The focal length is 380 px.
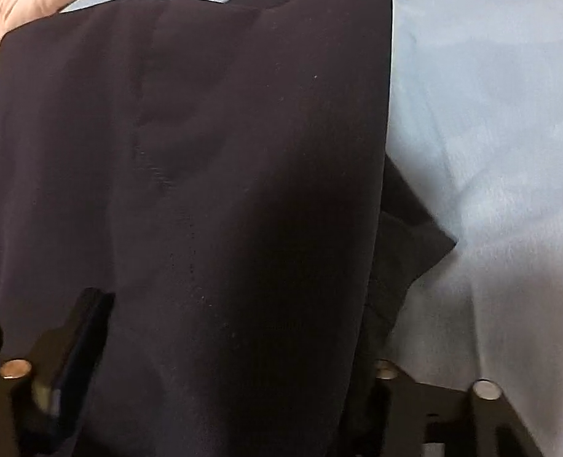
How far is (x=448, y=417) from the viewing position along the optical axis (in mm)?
73

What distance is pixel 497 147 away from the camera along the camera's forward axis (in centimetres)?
11.2

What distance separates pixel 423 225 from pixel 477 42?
0.091 metres

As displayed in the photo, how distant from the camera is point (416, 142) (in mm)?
123

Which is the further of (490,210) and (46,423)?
(490,210)

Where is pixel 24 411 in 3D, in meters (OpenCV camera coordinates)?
(-0.054, 0.043, 0.062)

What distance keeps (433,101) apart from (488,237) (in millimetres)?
56

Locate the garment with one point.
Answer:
(200,177)

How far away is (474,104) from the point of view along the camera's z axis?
12.2 centimetres

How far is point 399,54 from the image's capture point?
14.3 cm

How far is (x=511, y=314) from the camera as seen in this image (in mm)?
90

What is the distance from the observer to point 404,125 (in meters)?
0.127

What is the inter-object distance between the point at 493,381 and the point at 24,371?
0.118m

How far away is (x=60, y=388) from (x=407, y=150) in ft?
0.403

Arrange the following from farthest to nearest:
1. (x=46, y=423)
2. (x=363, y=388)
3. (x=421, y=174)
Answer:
(x=421, y=174)
(x=363, y=388)
(x=46, y=423)

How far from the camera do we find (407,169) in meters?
0.120

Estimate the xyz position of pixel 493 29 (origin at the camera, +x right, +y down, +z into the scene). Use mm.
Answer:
(102, -84, 133)

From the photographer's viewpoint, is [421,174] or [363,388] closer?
[363,388]
